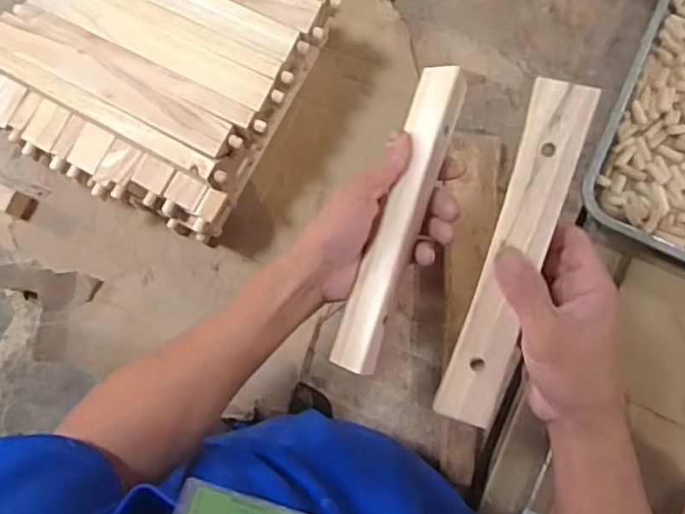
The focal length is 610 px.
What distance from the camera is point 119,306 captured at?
2.222 ft

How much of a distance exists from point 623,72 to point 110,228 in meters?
0.616

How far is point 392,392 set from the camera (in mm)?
695

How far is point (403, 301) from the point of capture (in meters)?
0.706

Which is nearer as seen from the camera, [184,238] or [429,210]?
[429,210]

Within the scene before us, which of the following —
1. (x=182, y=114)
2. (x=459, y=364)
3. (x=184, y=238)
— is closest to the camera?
(x=459, y=364)

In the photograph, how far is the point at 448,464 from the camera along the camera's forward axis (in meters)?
0.669

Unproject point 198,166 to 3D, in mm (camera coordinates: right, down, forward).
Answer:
(-131, -82, 539)

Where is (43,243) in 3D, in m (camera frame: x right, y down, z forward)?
(-0.346, -0.015, 0.673)

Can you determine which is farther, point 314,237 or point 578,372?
point 314,237

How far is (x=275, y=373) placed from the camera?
66.5 cm

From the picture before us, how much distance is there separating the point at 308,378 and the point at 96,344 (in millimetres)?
251

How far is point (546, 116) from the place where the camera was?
1.402 feet

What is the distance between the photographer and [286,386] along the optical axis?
0.667m

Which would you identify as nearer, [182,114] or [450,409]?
[450,409]

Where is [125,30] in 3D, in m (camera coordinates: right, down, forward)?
(-0.205, -0.215, 0.553)

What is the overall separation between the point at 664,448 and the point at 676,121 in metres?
0.367

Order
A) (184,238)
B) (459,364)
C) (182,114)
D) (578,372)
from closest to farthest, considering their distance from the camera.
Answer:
(578,372) → (459,364) → (182,114) → (184,238)

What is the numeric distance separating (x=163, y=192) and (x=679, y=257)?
21.92 inches

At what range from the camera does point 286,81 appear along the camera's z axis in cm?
56.6

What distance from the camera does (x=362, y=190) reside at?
473 mm

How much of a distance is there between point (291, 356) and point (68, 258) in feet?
0.914

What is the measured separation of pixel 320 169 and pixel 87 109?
26.6cm
